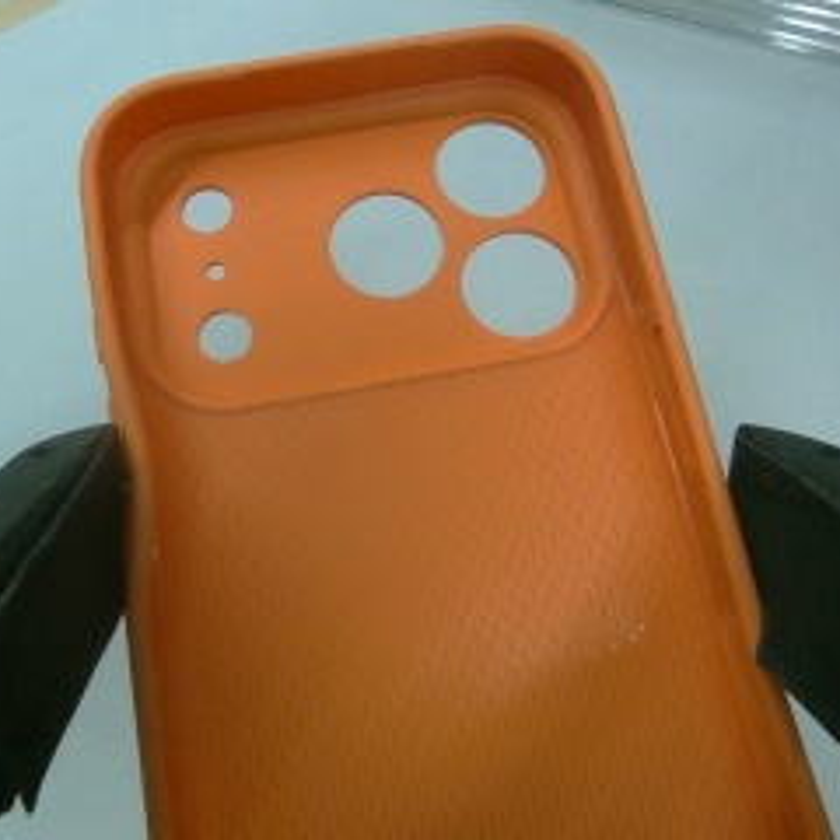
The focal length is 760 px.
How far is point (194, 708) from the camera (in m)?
0.088
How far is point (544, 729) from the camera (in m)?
0.087
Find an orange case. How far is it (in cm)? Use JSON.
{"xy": [446, 603], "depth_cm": 9.1}
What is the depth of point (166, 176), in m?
0.105
